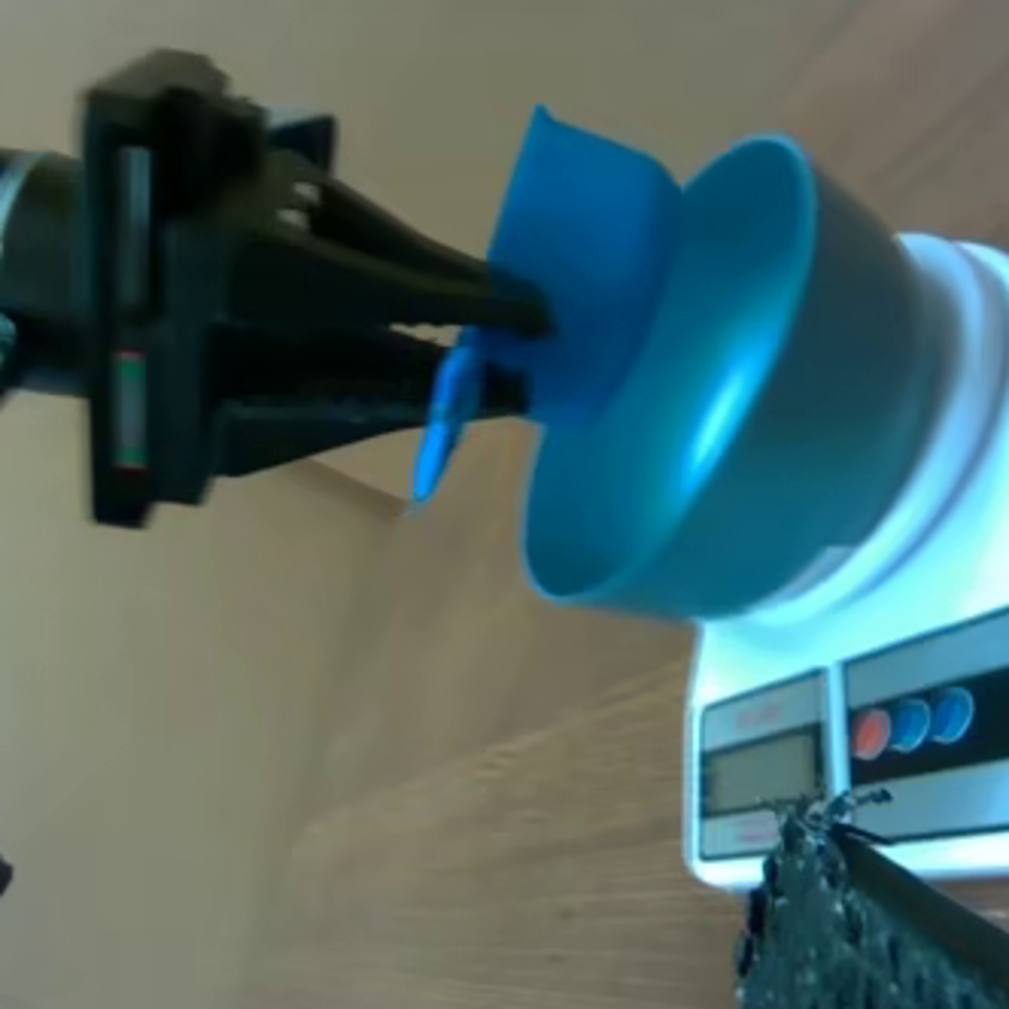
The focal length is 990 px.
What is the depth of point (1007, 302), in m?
0.297
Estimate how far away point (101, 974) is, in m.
0.907
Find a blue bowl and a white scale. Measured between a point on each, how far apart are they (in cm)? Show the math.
Blue bowl: at (736, 469), depth: about 26.5 cm
White scale: at (907, 682), depth: about 27.7 cm
Gap in the image plane: about 8.0 cm
Depth gap = 27.7 - 26.5 = 1.2 cm
Straight-line distance = sqrt(gap in the image plane^2 + depth gap^2) = sqrt(8.0^2 + 1.2^2) = 8.1 cm
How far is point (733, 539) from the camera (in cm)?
27.7
